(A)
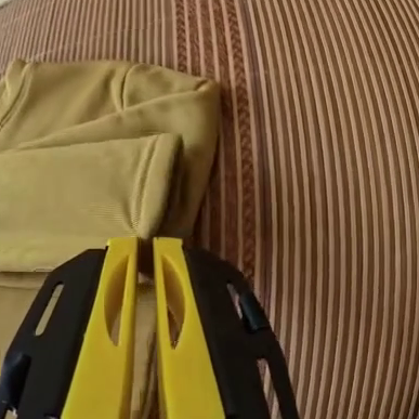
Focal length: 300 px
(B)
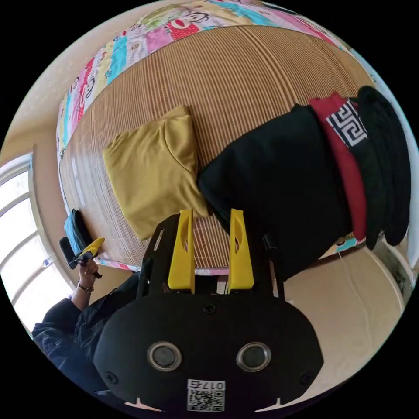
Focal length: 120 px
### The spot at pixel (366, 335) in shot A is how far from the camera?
It's about 18.4 cm away.

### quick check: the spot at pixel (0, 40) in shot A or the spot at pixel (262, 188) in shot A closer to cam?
The nearer one is the spot at pixel (262, 188) in shot A.

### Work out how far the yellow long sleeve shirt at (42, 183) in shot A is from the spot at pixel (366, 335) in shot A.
It comes to 25.7 cm.

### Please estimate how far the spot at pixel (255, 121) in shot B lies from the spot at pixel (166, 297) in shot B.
That's roughly 26.7 cm.

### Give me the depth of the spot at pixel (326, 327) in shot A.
19.1 cm from the camera.

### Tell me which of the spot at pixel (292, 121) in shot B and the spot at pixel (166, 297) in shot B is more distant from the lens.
I think the spot at pixel (292, 121) in shot B.

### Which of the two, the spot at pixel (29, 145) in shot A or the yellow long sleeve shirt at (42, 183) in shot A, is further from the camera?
The spot at pixel (29, 145) in shot A is the farther one.

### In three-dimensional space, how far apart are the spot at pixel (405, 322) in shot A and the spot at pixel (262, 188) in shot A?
~13.7 cm

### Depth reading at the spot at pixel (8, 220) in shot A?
About 21.5 cm.

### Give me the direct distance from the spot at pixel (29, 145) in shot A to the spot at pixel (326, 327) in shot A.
Looks like 28.5 cm.

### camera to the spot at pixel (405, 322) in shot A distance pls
Depth: 18.0 cm.

